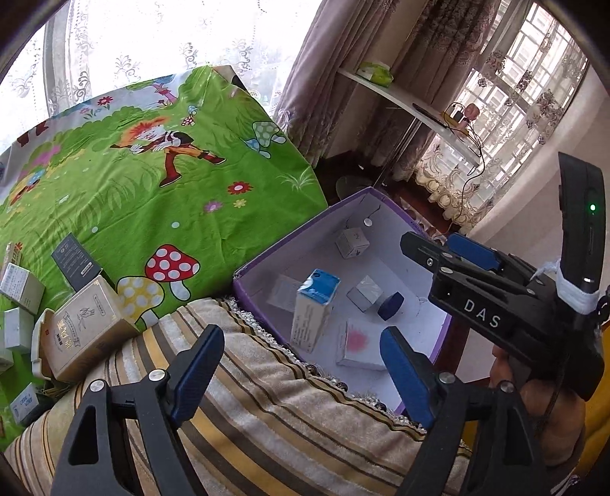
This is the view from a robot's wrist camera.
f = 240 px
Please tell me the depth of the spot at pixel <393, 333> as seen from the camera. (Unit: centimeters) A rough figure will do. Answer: Approx. 10 centimeters
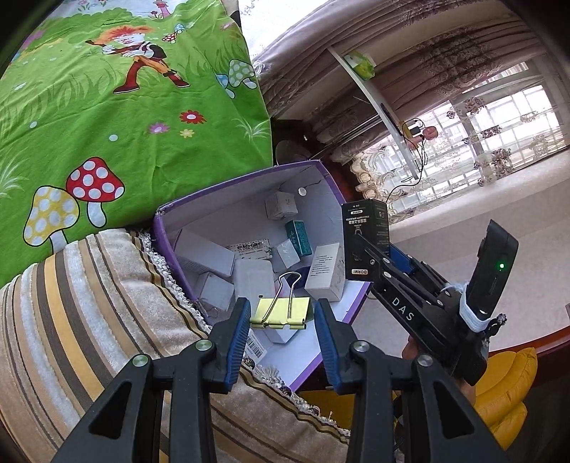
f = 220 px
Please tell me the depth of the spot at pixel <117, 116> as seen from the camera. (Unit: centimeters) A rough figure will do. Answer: Approx. 16 centimeters
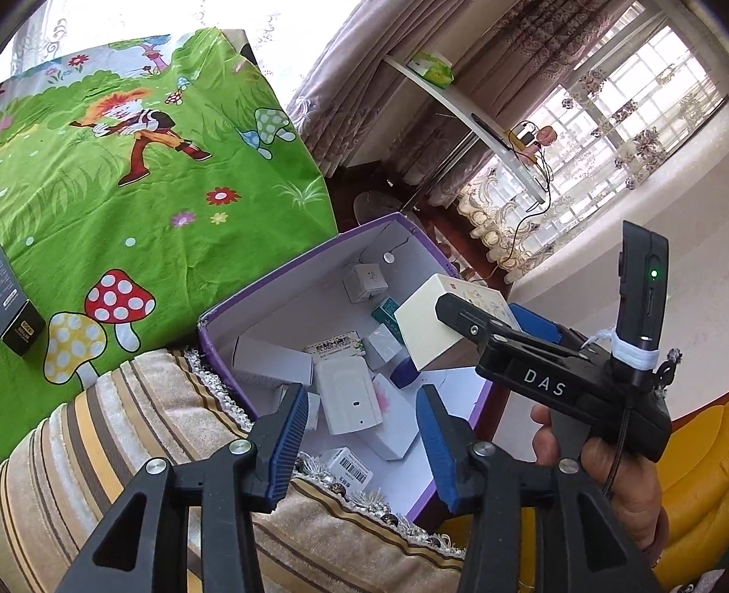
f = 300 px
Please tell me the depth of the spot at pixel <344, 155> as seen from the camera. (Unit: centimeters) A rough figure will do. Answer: Approx. 126 centimeters
